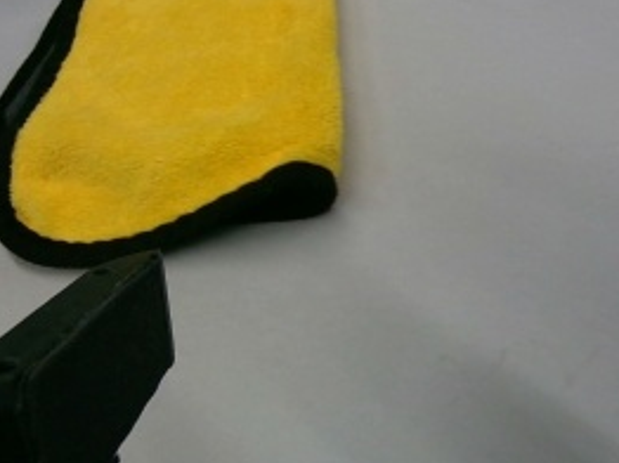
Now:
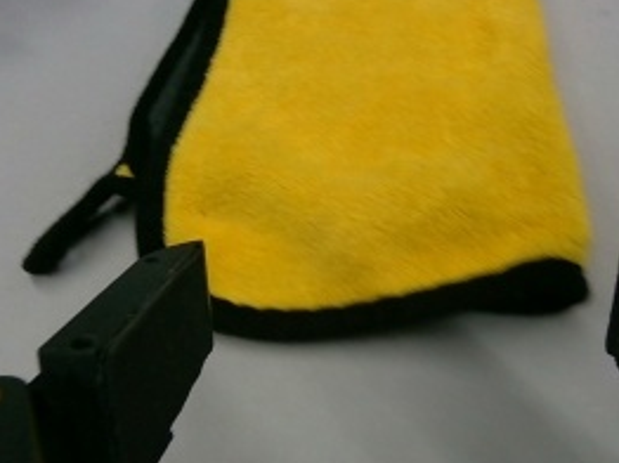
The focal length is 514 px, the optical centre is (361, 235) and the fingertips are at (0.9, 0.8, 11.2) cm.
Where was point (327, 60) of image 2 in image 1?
[156, 51]
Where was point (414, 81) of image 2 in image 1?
[225, 57]
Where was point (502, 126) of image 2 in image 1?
[284, 79]
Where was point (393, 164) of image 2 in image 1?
[195, 118]
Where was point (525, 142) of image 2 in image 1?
[297, 87]
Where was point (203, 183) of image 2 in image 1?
[42, 153]
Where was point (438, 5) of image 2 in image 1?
out of view
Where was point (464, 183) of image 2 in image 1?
[241, 121]
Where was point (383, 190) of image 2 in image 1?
[181, 136]
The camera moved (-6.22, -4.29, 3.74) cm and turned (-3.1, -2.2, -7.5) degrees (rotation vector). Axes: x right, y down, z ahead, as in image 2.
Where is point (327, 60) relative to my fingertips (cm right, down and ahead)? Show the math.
Match in image 1: (156, 51)
Lens distortion: small
Corrected for the turn = (156, 51) rotated by (3.1, 2.2, 7.5) degrees = (202, -3)
Shift in x = 202 - 327 = -125 px
Pixels from centre = 202 - 361 = -159 px
Depth = (focal length * move right - pixels from centre * move ahead) / shift = (514 * (-6.22) - (-159) * 3.74) / (-125) = (-3197.08 - (-594.66)) / (-125) = -2602.42 / (-125) = 20.8 cm
Right of the camera = (x - centre x) * depth / focal length = (327 - 361) * 20.8 / 514 = -1.4 cm
Down from the camera = (y - centre y) * depth / focal length = (60 - 235) * 20.8 / 514 = -7.1 cm
From the fingertips = (right, down, depth) - fingertips = (-1.4, -7.1, 20.8) - (0.9, 0.8, 11.2) = (-2.3, -7.9, 9.6) cm
Between the fingers? no
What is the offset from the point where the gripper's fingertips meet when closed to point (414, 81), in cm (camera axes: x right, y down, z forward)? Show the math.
Match in image 1: (225, 57)
Lens distortion: small
Corrected for the turn = (225, 57) rotated by (3.1, 2.2, 7.5) degrees = (270, 12)
Shift in x = 270 - 414 = -144 px
Pixels from centre = 270 - 361 = -91 px
Depth = (focal length * move right - pixels from centre * move ahead) / shift = (514 * (-6.22) - (-91) * 3.74) / (-144) = (-3197.08 - (-340.34)) / (-144) = -2856.74 / (-144) = 19.8 cm
Right of the camera = (x - centre x) * depth / focal length = (414 - 361) * 19.8 / 514 = 2.0 cm
Down from the camera = (y - centre y) * depth / focal length = (81 - 235) * 19.8 / 514 = -5.9 cm
From the fingertips = (right, down, depth) - fingertips = (2.0, -5.9, 19.8) - (0.9, 0.8, 11.2) = (1.1, -6.7, 8.6) cm
Between the fingers? no
